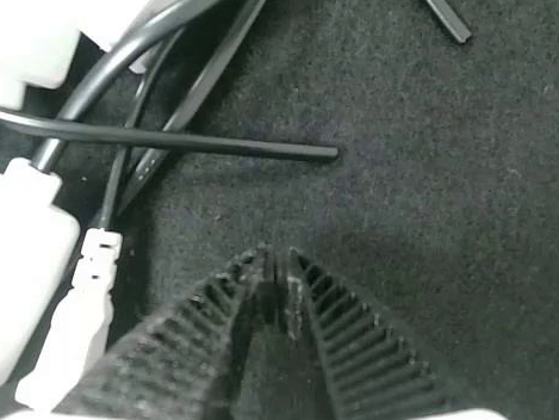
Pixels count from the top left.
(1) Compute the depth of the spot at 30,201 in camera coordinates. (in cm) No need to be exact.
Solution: 14 cm
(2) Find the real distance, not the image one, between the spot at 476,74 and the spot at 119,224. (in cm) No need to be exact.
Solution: 11 cm
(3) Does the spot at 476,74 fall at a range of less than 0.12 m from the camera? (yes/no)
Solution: no
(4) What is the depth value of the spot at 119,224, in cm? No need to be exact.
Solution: 16 cm
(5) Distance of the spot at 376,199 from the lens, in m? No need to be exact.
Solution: 0.16 m
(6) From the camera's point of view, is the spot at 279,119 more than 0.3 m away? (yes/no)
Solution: no
